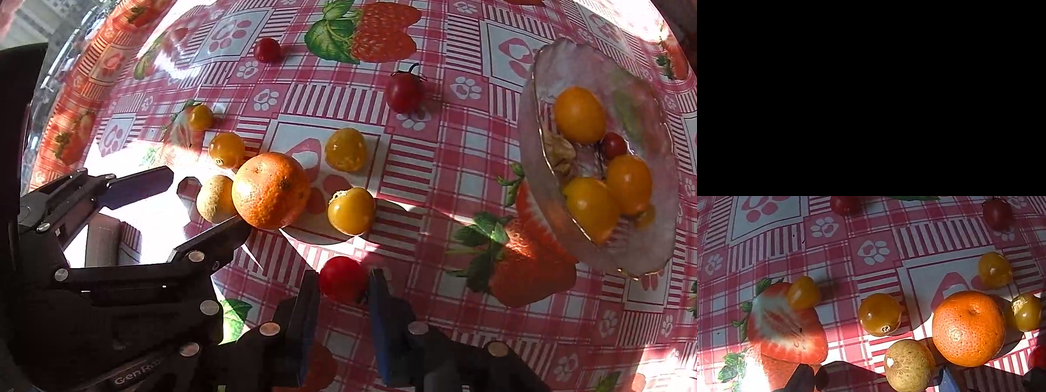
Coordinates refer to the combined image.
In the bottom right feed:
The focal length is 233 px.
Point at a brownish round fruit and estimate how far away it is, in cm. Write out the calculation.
Position in the image: (908, 366)
Endpoints: (884, 366), (936, 366)
Size in pixels = 936 - 884 = 52 px
Physical size ≈ 2.6 cm
Distance = focal length × physical size / size in pixels = 233 × 2.6 / 52 = 11.7 cm
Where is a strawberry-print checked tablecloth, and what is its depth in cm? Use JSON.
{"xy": [768, 200], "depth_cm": 16.6}
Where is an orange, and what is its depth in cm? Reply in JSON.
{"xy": [968, 327], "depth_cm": 9.9}
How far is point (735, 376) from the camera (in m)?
0.128
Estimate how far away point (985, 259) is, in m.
0.125
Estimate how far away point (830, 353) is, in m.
0.130
